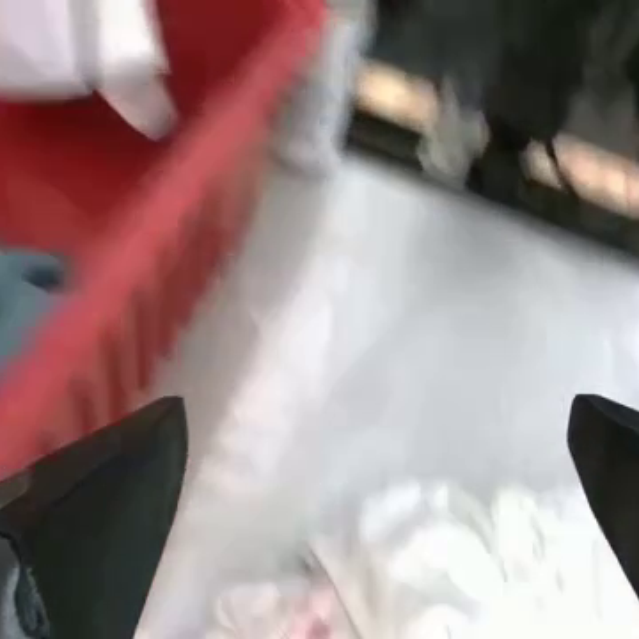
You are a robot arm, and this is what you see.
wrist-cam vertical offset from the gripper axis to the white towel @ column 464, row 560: 19.6 centimetres down.
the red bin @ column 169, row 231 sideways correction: 8.2 centimetres left.
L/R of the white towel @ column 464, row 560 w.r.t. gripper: Right.
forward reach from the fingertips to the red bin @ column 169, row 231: 16.6 centimetres.
